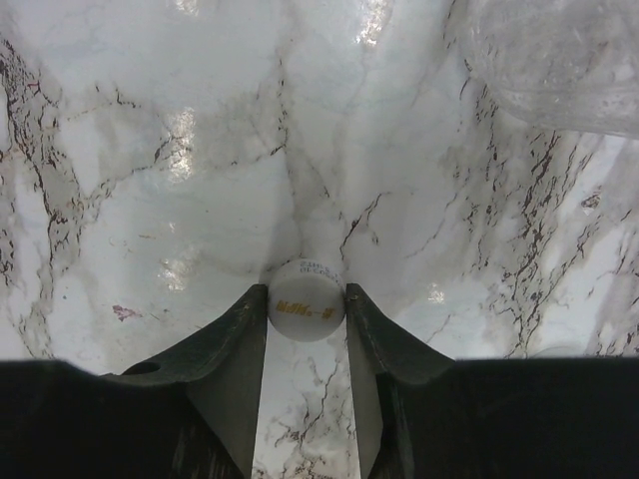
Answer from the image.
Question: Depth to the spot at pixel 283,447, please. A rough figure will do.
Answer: 19 cm

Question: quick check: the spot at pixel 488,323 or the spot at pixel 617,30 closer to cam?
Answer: the spot at pixel 617,30

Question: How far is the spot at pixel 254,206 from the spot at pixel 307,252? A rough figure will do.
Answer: 3 cm

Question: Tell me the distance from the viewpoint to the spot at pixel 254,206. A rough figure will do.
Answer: 14 cm

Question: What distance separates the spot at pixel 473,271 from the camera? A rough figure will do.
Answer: 15 cm

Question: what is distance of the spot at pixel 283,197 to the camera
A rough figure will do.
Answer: 14 cm

